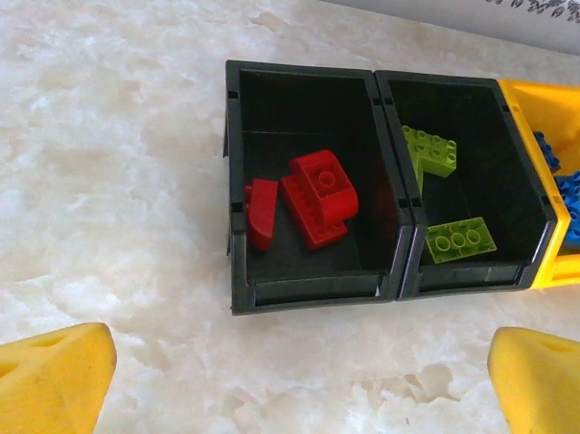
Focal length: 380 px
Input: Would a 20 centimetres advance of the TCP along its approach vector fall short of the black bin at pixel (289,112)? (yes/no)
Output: Yes.
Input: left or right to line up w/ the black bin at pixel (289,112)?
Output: Left.
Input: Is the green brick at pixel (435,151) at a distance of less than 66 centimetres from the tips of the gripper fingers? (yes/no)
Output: Yes.
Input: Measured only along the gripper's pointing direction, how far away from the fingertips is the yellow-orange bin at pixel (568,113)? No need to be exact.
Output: 31 centimetres.
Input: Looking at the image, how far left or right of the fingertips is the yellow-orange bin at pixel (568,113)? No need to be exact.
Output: 27 centimetres right.
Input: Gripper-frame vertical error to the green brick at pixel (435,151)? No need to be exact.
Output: 4 centimetres down.
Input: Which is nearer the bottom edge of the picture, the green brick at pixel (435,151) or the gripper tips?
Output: The gripper tips.
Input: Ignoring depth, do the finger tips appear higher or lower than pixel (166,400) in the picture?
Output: Higher.
